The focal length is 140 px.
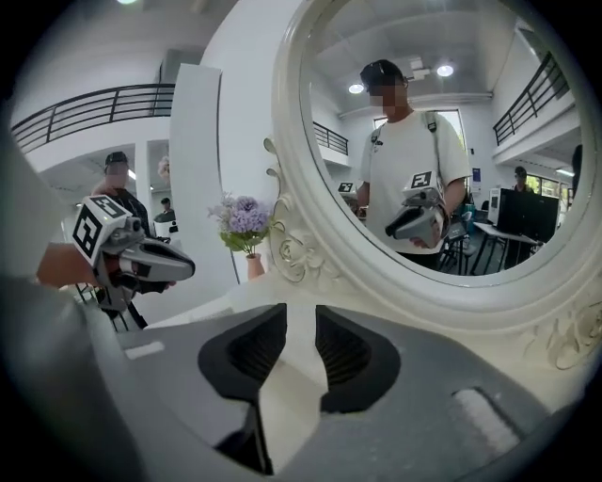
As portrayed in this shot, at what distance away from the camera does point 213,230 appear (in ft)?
2.243

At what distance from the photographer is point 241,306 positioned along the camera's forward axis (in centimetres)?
26.2

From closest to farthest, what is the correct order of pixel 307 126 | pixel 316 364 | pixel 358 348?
pixel 358 348 < pixel 316 364 < pixel 307 126

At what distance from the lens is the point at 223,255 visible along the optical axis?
2.425ft

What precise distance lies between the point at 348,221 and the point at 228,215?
0.717 ft

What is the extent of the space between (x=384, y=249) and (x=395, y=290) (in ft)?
0.188

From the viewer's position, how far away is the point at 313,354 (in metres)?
0.160

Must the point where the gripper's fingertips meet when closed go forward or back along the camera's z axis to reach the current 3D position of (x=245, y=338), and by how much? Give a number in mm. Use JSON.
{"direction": "back", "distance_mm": 52}

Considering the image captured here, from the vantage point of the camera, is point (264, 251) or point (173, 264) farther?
point (264, 251)

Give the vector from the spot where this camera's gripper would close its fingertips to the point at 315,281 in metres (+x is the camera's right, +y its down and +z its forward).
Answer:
(0.034, 0.029, 0.152)

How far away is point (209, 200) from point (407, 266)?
2.648 ft

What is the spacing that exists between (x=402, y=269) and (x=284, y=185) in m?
0.231

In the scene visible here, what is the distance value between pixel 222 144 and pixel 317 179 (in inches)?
25.07

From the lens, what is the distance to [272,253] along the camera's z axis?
33.8cm

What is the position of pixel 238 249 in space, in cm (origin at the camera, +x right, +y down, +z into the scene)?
(-16.5, 3.2, 35.5)

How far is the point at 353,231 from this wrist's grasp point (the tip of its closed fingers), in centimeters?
13.1

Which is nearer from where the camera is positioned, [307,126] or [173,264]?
[173,264]

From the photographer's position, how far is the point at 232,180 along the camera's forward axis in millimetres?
528

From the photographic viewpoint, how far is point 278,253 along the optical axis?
0.319 meters

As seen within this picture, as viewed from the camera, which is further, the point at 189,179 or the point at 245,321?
the point at 189,179

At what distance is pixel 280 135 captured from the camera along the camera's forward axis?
21.3 centimetres

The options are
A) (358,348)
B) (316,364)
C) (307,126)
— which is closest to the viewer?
(358,348)

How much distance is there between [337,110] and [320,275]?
5.313 m

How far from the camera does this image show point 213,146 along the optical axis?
590mm

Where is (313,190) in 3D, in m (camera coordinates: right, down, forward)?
(0.018, -0.068, 0.203)

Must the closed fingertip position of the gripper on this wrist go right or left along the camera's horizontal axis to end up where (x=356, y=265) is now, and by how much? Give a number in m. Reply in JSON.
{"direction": "right", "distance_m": 0.078}

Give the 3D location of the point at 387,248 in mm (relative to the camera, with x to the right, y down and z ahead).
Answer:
(121, 16, 183)
